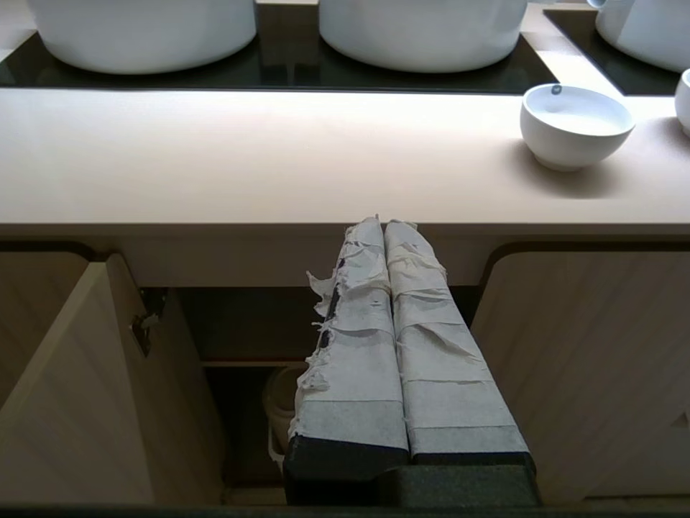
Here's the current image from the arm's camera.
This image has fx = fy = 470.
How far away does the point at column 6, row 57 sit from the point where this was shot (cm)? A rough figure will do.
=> 69 centimeters or so.
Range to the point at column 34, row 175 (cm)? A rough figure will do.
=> Maybe 49 centimeters.
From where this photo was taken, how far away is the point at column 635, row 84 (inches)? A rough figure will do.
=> Depth: 27 inches.
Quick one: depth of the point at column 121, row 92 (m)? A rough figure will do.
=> It's 0.63 meters away.
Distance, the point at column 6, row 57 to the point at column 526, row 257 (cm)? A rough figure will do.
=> Around 78 centimeters, point to point.
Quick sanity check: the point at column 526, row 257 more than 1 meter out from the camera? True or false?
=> false
